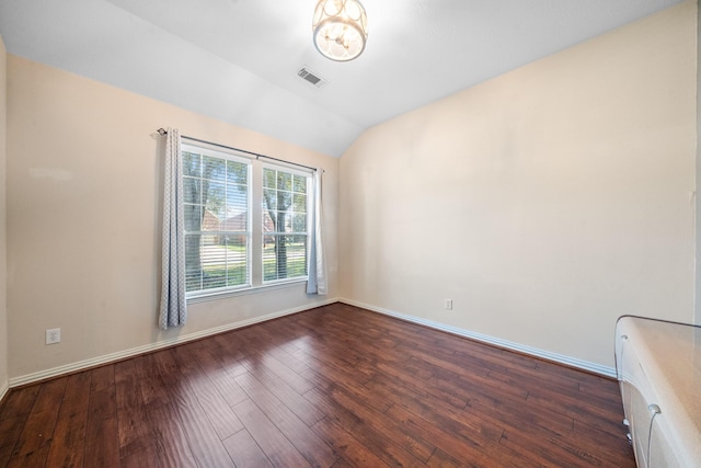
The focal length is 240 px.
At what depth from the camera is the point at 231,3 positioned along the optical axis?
1.76m

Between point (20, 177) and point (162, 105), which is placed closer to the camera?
point (20, 177)

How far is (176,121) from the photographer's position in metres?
2.56

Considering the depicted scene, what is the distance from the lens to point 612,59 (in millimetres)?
1977

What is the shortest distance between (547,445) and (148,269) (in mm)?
3371

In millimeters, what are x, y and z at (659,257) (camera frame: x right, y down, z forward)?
(2323, 173, 1816)

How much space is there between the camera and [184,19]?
1.88 meters

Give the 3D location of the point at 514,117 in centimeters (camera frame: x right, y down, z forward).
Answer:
(165, -117, 244)

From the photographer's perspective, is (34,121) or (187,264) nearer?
(34,121)

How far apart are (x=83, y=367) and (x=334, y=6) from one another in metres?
3.42

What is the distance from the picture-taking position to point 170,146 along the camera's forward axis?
243 cm

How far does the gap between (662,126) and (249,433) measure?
3.55 metres

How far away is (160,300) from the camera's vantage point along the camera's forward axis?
243 cm

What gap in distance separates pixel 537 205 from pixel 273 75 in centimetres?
296

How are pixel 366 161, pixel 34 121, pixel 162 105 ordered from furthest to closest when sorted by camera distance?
pixel 366 161 → pixel 162 105 → pixel 34 121

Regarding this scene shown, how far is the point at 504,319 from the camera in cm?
250

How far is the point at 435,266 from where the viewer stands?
9.95 ft

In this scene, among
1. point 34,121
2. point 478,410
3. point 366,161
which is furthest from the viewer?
point 366,161

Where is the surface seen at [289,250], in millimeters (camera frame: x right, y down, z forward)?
(-924, 250, 3676)

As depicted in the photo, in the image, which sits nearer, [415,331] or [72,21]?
[72,21]

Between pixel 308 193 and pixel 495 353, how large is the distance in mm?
3169

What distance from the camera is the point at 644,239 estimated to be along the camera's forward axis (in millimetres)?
1867

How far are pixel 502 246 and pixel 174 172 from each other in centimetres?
344
